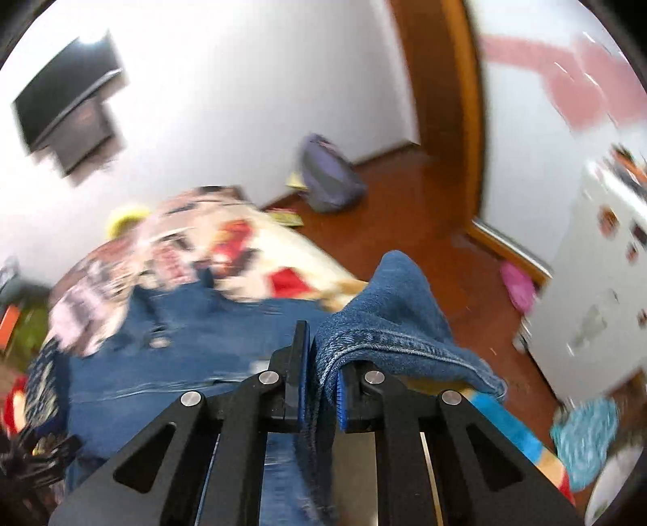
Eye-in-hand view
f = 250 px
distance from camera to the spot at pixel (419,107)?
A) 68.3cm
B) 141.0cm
B)
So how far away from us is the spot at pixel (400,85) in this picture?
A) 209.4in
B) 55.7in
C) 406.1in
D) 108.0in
B)
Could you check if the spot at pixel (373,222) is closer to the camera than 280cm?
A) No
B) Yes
B)
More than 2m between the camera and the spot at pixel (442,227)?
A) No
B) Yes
A)
